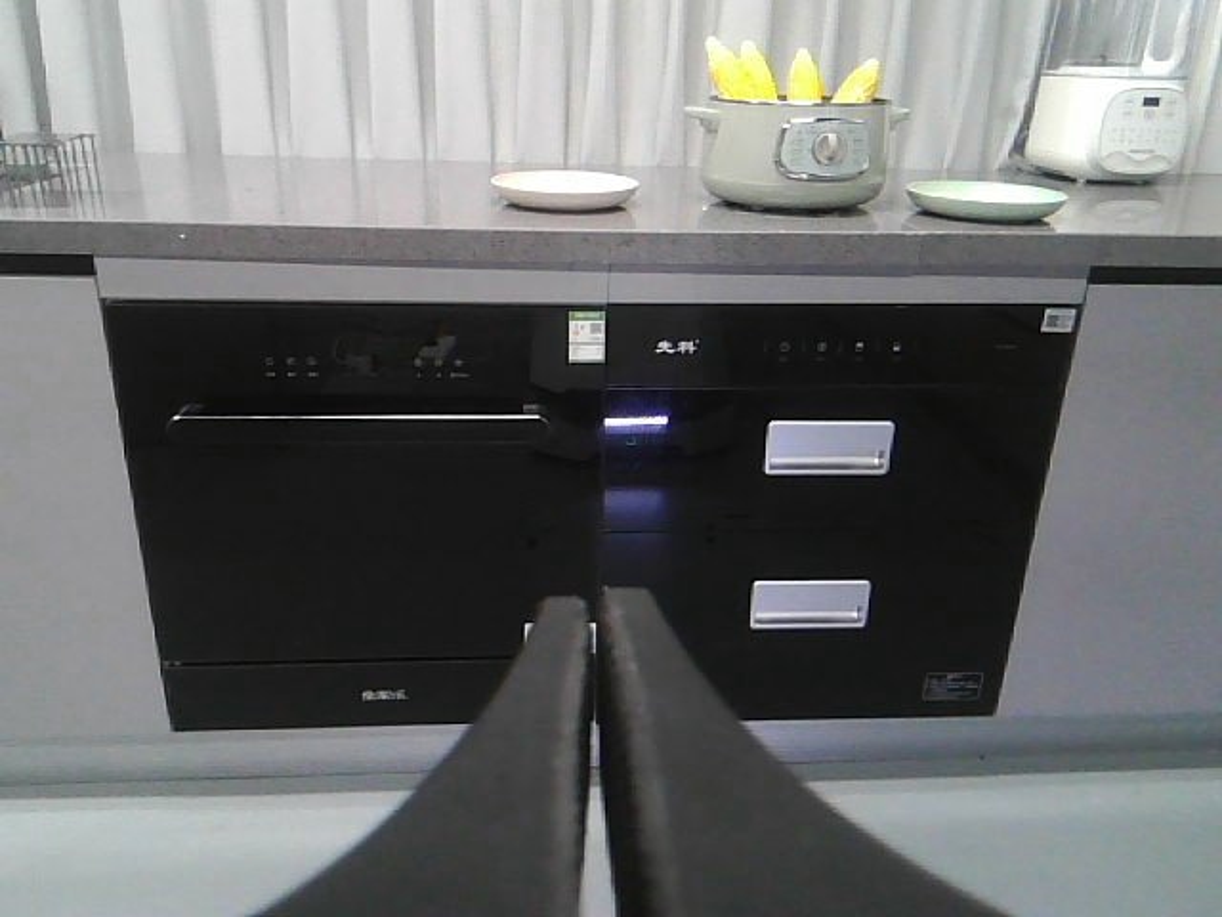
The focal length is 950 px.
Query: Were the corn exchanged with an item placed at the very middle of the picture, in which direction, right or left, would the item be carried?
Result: right
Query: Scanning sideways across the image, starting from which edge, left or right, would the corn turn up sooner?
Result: right
